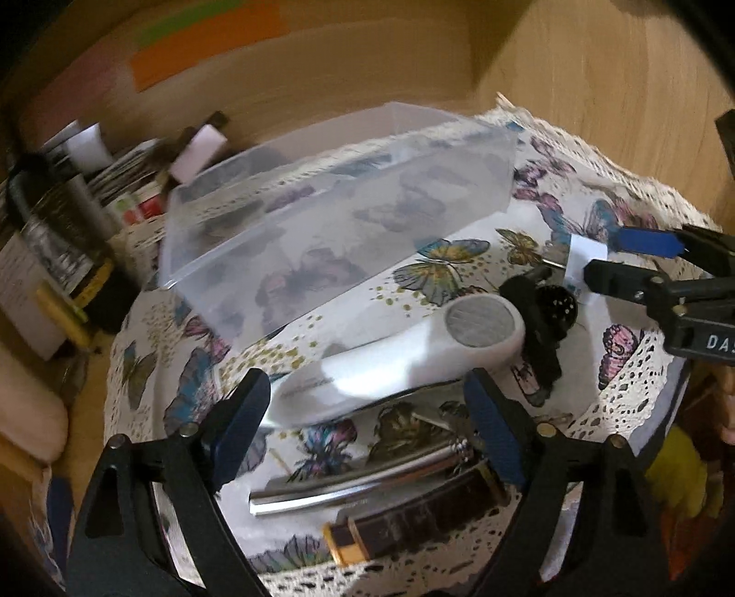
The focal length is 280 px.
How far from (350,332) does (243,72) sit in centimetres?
36.0

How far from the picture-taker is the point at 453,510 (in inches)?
3.41

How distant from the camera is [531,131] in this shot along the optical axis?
32.8cm

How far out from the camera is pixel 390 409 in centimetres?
13.4

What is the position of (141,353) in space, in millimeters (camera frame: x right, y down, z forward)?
(-189, 47, 177)

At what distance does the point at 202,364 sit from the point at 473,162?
0.231m

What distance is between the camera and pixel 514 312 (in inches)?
4.81

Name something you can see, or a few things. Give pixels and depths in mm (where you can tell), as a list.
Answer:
- brown strap (413, 514): 88 mm
- metal bar (362, 481): 101 mm
- clear plastic box (340, 206)
- butterfly cloth (464, 261): 187 mm

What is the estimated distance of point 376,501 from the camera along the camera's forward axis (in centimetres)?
10.3

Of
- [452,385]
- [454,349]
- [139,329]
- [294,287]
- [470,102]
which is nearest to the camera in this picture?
[454,349]

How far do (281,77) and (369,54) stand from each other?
0.134 meters

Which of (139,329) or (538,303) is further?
(139,329)

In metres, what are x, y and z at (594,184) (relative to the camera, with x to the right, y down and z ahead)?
(0.269, -0.133, 0.233)

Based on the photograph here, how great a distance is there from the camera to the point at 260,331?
0.165m

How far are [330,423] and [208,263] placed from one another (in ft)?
0.324

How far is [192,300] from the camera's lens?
0.123 m

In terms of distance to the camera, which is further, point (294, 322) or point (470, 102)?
point (470, 102)

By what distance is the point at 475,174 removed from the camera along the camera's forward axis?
0.179 meters
